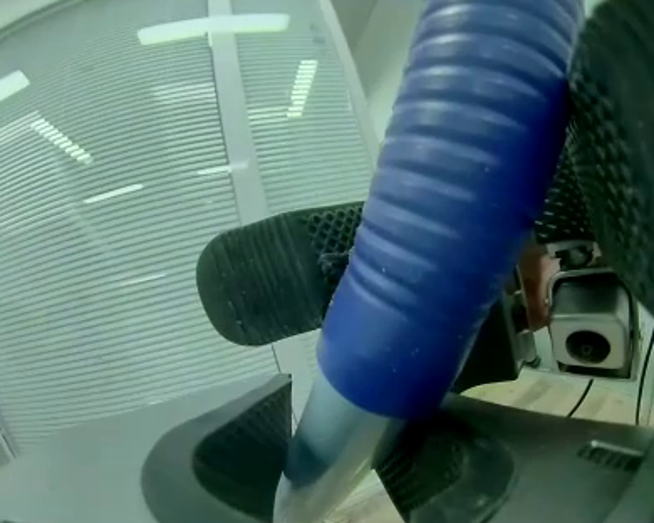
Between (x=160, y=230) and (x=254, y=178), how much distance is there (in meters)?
0.321

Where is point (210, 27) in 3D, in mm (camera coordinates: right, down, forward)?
(-432, -869, 676)

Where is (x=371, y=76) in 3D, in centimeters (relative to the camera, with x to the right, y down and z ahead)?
(57.5, -235.2, 274.2)

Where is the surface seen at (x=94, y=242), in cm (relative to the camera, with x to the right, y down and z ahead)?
(-68.8, -5.1, 59.0)

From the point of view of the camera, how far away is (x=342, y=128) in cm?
83.3

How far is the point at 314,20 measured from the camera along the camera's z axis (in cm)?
80.3

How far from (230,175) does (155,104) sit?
364 millimetres

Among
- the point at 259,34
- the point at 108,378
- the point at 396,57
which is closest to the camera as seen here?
the point at 108,378

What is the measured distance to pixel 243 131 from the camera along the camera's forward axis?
723mm

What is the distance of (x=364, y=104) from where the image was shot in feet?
2.820

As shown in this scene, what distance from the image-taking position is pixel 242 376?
717mm

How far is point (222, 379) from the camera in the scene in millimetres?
699

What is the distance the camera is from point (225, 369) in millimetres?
705

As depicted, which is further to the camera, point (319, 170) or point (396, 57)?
point (396, 57)

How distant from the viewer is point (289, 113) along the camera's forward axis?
2.535 feet

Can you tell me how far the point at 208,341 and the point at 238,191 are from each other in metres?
0.456

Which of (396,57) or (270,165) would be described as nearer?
(270,165)

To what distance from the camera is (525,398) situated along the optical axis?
106.4 centimetres

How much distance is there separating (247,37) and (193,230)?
750mm

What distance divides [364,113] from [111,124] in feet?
2.894

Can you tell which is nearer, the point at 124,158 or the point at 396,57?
the point at 124,158

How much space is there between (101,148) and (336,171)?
775mm

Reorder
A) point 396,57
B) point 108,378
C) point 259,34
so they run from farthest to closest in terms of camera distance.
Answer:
point 396,57 → point 259,34 → point 108,378
